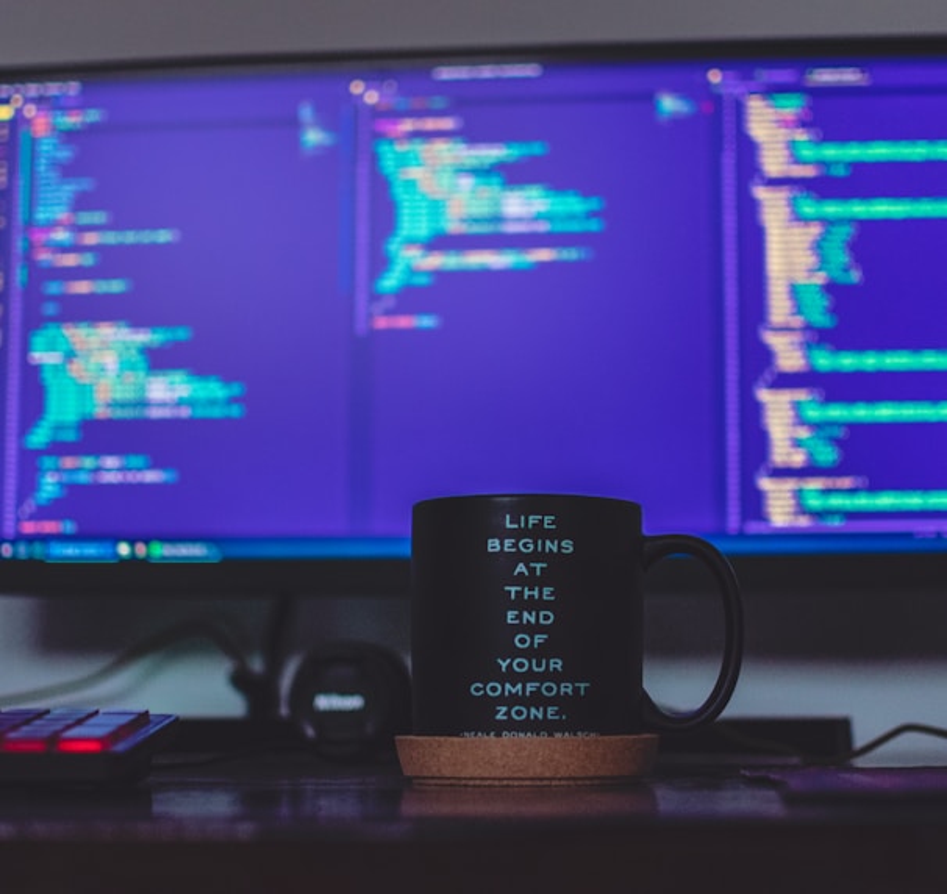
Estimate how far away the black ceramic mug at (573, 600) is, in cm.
49.9
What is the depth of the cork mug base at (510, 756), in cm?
48.8
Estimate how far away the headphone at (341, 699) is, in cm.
70.2
